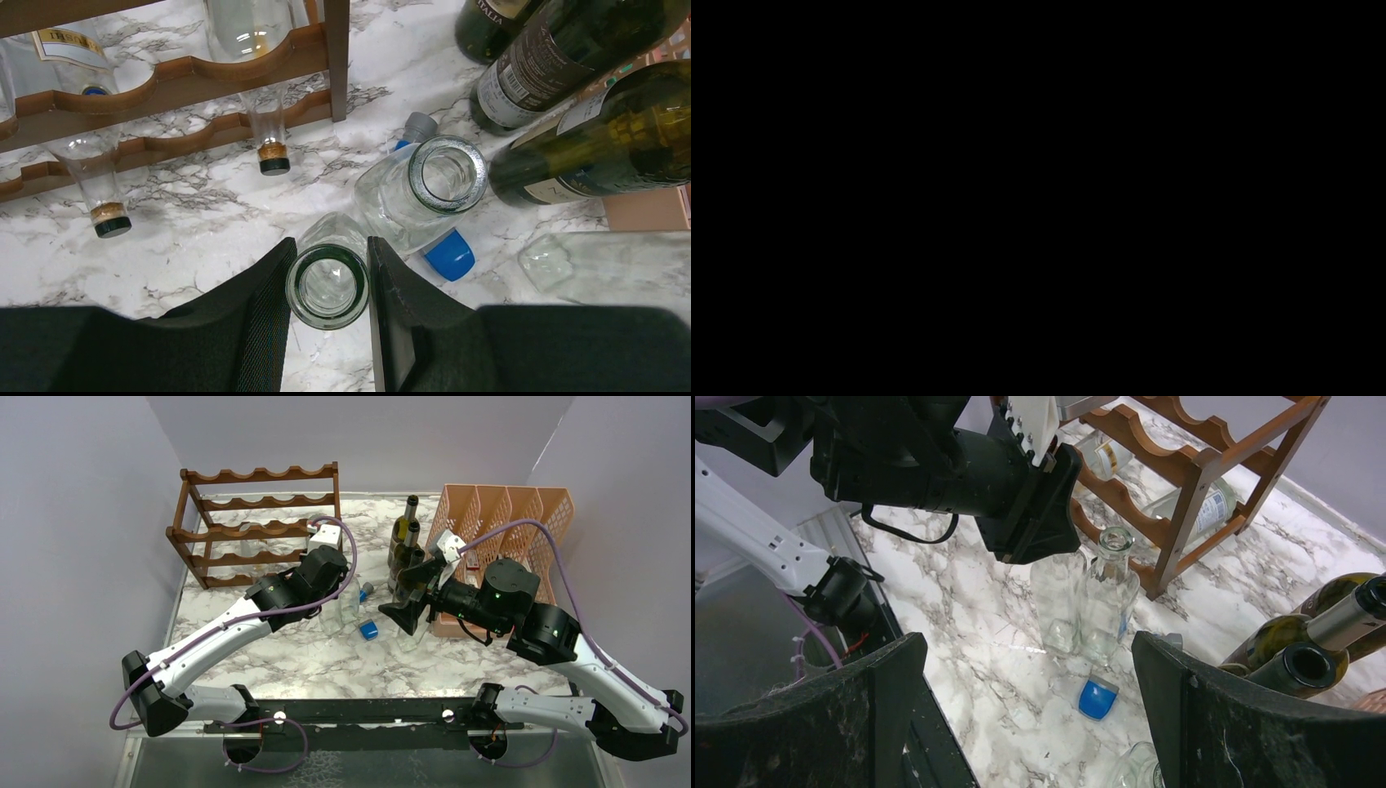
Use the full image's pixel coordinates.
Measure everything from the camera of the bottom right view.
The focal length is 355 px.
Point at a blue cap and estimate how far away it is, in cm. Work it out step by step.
Position in the image: (1097, 696)
Opposite edges: (1087, 716), (1106, 679)
Apparent size = √((1106 − 1087)² + (716 − 679)²) = 42 px
True size ≈ 5.4 cm
Depth = focal length × true size ÷ apparent size = 355 × 5.4 ÷ 42 = 45.6 cm
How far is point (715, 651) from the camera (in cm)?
58.3
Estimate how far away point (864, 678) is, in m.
0.098
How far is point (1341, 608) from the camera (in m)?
0.253
